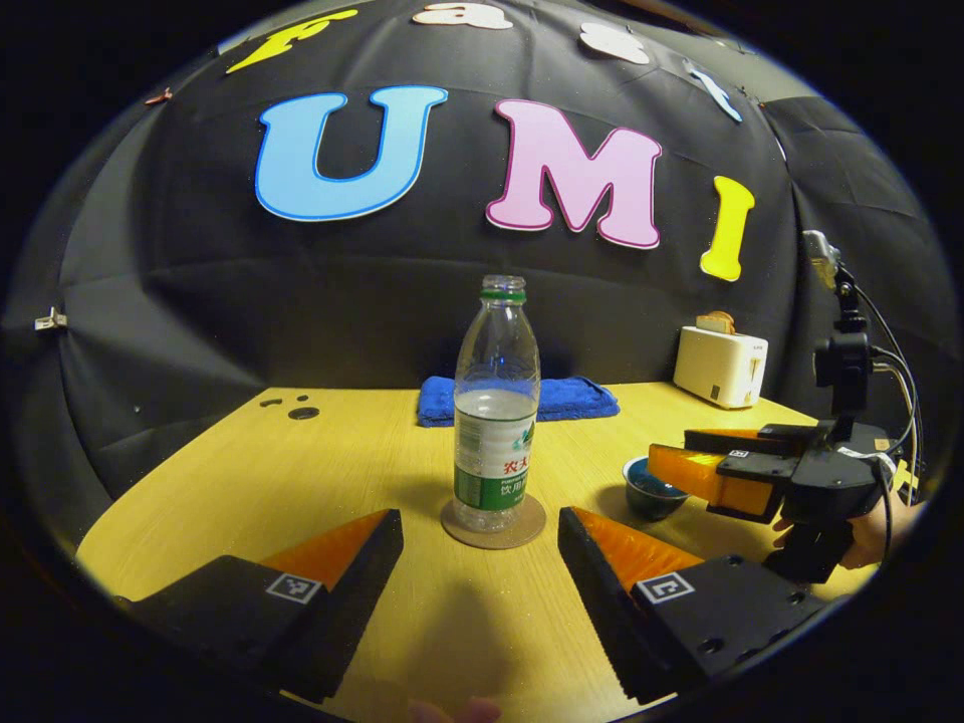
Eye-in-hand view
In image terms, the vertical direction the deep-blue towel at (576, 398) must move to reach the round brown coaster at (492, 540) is down.
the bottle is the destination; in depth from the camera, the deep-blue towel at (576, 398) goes closer
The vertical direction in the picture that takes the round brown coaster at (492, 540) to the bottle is up.
